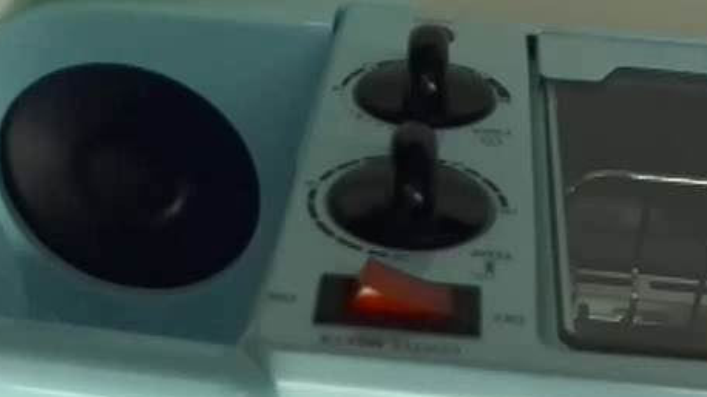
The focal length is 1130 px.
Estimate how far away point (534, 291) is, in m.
0.223
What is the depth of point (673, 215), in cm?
28.0
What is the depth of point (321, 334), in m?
0.208
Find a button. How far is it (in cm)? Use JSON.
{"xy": [391, 301], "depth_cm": 21.2}
